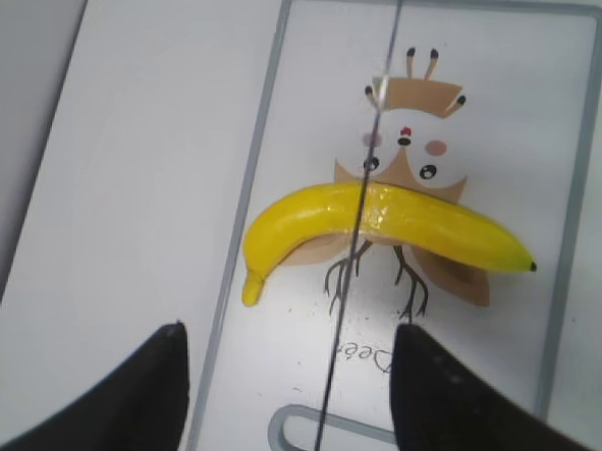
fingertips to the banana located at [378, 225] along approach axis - 193 mm
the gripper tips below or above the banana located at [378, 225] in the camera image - below
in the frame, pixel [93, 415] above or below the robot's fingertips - below
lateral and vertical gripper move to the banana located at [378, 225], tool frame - right: 59 mm, then down: 34 mm
